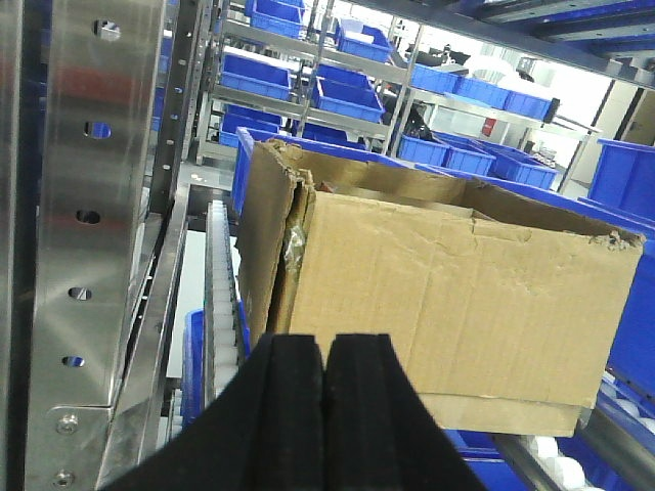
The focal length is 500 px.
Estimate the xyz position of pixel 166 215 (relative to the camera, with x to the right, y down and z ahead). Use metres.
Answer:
(-0.249, -0.013, 0.846)

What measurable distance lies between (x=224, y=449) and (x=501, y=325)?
1.271ft

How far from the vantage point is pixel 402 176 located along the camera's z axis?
64.8 centimetres

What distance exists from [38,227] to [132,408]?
0.455ft

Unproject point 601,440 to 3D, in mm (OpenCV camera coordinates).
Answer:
(280, 214, 499)

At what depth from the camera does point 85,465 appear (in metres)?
0.319

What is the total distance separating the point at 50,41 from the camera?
0.237m

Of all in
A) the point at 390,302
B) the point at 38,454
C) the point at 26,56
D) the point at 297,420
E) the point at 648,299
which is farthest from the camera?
the point at 648,299

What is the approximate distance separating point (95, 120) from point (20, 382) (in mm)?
164

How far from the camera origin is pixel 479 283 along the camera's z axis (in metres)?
0.399

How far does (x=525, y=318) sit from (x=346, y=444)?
38.6cm

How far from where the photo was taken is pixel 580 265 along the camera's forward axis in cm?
42.3

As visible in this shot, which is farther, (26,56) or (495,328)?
(495,328)

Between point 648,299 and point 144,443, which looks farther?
point 648,299

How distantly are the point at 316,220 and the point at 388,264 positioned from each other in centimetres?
6.4

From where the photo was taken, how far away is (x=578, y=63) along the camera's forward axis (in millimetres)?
987

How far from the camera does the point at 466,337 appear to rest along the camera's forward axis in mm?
413

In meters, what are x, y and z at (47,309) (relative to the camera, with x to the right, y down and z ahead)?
(-0.149, 0.048, 0.284)

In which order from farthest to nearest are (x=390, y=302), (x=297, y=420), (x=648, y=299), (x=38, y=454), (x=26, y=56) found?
(x=648, y=299)
(x=390, y=302)
(x=38, y=454)
(x=26, y=56)
(x=297, y=420)

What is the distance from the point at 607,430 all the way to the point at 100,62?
0.549 m

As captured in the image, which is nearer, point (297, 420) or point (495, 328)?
point (297, 420)

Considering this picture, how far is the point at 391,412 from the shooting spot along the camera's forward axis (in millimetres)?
84

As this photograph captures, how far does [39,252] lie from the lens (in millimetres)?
272
